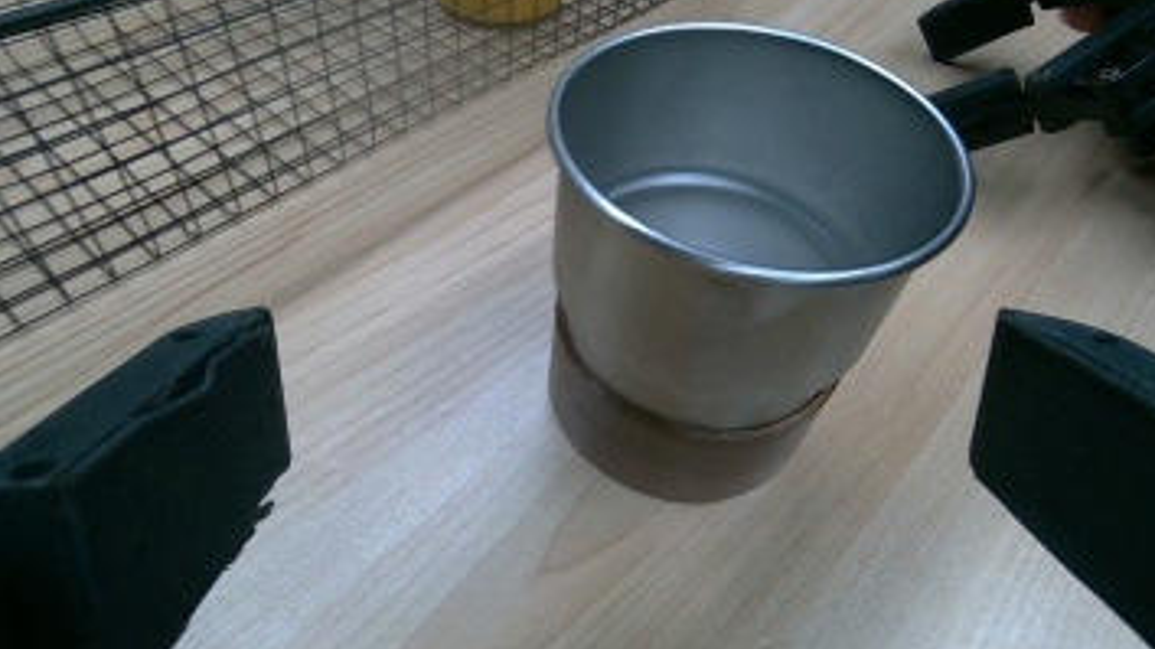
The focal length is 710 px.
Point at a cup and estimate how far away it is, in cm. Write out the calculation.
Position in the image: (768, 184)
Endpoints: (559, 422), (839, 49)
Apparent size = √((839 − 559)² + (422 − 49)²) = 466 px
True size ≈ 10.7 cm
Distance = focal length × true size / apparent size = 710 × 10.7 / 466 = 16.3 cm
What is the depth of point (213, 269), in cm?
21.2
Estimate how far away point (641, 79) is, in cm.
15.9
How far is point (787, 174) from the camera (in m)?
0.170
